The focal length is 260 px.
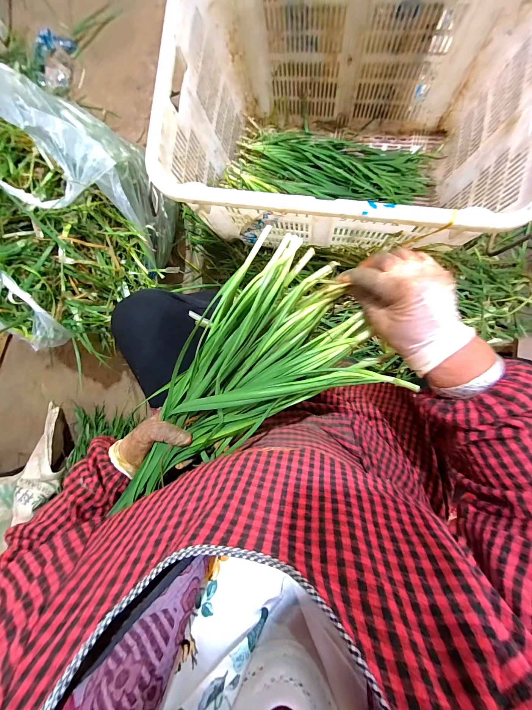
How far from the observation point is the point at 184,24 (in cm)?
49.9

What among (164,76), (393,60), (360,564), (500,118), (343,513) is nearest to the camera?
(360,564)

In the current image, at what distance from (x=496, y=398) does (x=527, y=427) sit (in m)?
0.028

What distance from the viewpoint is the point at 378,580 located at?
0.534 feet

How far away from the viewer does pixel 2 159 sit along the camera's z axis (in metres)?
0.496

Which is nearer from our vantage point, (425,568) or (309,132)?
(425,568)

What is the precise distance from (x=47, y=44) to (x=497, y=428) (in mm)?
1544

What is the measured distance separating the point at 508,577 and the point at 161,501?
0.937 ft

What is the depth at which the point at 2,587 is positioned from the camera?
232 mm

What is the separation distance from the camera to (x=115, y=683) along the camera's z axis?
13.1 cm

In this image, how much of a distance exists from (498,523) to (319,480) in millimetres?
167

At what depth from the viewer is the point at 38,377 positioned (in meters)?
0.926

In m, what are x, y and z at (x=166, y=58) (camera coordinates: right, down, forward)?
(-0.185, -0.554, 0.491)

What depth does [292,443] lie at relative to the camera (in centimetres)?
34.6

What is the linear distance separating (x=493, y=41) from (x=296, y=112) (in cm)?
45.5

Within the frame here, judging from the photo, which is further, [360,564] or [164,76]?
[164,76]

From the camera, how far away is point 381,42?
0.590 metres

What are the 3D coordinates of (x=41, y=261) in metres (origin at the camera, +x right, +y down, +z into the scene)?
(-0.459, -0.191, 0.535)

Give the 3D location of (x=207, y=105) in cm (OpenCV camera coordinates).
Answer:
(-14.0, -59.4, 62.6)

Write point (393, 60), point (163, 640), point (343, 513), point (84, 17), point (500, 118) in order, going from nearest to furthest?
point (163, 640), point (343, 513), point (500, 118), point (393, 60), point (84, 17)

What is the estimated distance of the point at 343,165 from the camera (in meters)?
0.739

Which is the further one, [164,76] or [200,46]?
[200,46]

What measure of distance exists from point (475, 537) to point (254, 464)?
0.210 m
